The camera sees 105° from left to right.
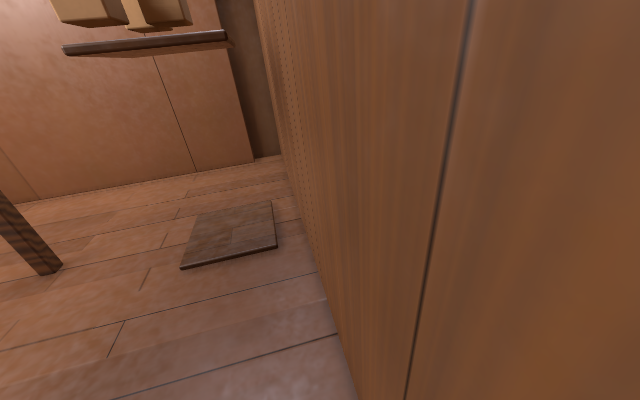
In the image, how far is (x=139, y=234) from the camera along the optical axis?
142.0 cm

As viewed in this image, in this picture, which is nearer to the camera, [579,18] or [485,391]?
[579,18]

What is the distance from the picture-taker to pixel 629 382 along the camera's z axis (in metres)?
0.076

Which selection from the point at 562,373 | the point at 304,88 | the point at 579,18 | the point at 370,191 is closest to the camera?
the point at 579,18

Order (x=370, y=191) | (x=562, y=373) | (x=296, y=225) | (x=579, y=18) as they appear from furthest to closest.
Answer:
(x=296, y=225)
(x=370, y=191)
(x=562, y=373)
(x=579, y=18)

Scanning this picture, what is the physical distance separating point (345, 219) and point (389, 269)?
148 mm

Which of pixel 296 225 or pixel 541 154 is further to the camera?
pixel 296 225

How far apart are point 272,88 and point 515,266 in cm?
173.4

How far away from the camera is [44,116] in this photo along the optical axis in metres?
1.732

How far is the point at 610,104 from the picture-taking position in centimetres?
6.8

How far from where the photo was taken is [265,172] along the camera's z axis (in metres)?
2.020

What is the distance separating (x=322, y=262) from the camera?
0.826m

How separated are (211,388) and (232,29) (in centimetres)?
214.0

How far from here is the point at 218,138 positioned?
206.8 cm

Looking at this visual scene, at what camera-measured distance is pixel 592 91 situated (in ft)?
0.233

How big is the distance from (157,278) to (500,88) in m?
1.342

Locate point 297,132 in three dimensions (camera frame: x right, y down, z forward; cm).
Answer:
(-7.0, -21.1, 77.5)

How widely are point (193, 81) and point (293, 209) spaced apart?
1267mm

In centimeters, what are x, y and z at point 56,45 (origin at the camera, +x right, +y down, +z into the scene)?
(-167.8, -98.4, 157.6)

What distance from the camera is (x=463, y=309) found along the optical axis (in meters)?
0.148

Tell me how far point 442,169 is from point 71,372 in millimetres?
1211

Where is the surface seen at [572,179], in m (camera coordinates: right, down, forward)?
(0.082, -0.007, 0.080)

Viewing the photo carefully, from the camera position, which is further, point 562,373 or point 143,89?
point 143,89
